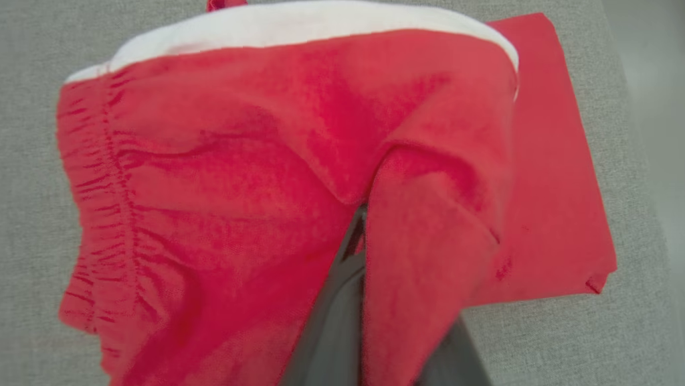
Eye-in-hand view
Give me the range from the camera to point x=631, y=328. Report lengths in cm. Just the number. 15.7
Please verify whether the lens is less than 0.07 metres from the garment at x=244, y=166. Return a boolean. false
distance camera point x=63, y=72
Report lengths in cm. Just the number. 16.7
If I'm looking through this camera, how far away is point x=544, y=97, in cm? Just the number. 15.1
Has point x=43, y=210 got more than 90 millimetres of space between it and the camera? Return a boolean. true
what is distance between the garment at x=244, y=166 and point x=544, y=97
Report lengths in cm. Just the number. 14.3
